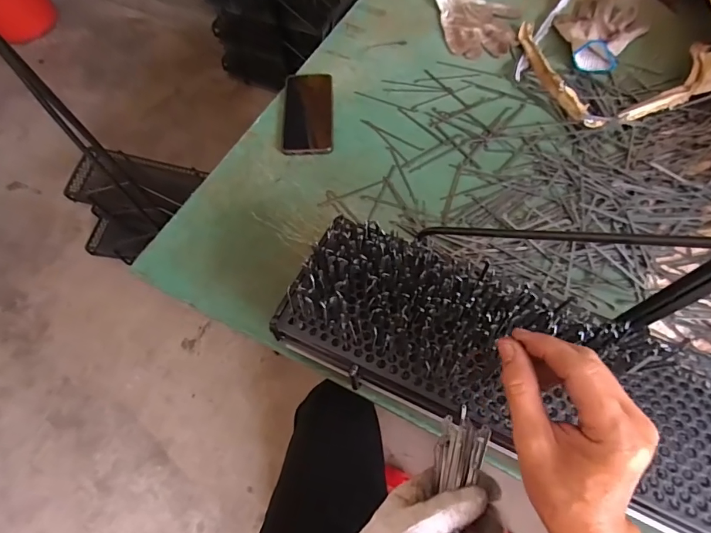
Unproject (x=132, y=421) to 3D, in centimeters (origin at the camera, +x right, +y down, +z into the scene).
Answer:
(-55.0, 38.2, 104.1)

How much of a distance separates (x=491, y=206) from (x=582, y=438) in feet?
1.26

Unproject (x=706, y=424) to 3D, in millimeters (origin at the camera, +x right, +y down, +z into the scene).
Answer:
(291, 131, 349)

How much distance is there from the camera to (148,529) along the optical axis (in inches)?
36.95

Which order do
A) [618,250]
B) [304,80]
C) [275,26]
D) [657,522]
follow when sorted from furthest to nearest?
[275,26] → [304,80] → [618,250] → [657,522]

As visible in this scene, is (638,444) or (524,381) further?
(524,381)

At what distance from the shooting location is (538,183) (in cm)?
58.3

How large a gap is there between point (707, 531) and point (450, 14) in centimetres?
79.9

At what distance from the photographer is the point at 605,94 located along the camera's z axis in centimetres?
65.7

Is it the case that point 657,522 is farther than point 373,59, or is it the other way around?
point 373,59

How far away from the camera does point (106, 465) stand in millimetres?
994

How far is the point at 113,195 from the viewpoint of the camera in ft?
3.53

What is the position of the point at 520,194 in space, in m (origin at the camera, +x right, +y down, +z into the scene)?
(0.226, -0.099, 0.575)

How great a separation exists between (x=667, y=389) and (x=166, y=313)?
113.6 centimetres

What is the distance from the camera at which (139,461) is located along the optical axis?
3.282 ft

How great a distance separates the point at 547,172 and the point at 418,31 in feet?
1.20

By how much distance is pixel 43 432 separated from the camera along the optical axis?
1043mm

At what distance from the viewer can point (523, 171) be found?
59.3cm

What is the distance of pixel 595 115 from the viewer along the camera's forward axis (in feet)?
2.05

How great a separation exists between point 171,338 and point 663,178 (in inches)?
44.20

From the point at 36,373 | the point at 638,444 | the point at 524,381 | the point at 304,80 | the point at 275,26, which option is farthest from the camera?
the point at 275,26

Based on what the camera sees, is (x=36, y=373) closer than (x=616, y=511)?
No

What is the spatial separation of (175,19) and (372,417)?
1.97 m
